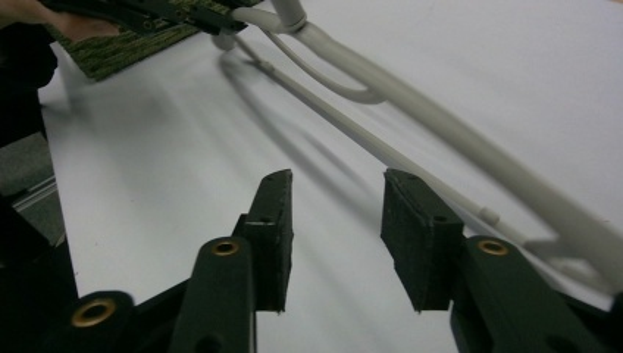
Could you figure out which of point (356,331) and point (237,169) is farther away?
Point (237,169).
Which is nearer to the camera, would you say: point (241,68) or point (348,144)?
Point (348,144).
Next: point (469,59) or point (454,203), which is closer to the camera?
Point (454,203).
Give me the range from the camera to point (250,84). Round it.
31 cm.
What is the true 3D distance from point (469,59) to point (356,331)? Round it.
25 cm.
